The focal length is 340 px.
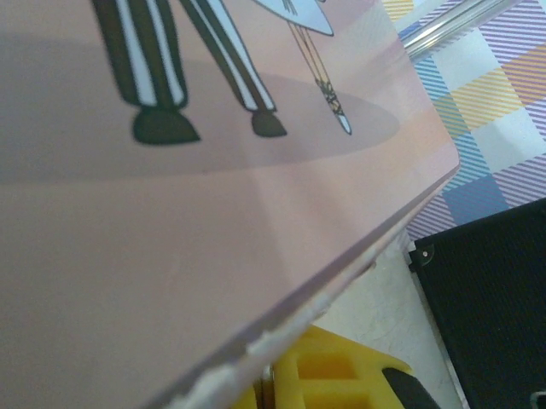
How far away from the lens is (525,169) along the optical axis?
569mm

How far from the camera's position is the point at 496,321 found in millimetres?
422

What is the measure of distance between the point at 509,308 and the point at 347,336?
0.297m

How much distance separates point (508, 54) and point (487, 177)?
22.7 cm

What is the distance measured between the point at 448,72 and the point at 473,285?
42.9 cm

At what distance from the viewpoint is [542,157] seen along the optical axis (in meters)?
0.559

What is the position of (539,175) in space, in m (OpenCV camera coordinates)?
(0.458, -0.050, 0.559)

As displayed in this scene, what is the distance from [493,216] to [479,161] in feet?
0.699

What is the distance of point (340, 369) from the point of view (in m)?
0.066

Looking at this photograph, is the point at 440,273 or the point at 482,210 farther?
the point at 482,210

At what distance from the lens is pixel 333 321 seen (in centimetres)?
23.8

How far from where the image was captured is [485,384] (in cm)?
42.2

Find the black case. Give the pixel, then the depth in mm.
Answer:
(486, 298), 431 mm

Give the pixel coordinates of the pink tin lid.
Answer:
(213, 213)

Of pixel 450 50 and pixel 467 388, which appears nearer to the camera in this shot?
pixel 467 388

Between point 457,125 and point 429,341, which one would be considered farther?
point 457,125

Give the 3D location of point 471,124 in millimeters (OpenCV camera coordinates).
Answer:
(380, -151, 621)

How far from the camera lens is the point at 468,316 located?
0.440m

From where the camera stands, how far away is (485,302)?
16.96 inches
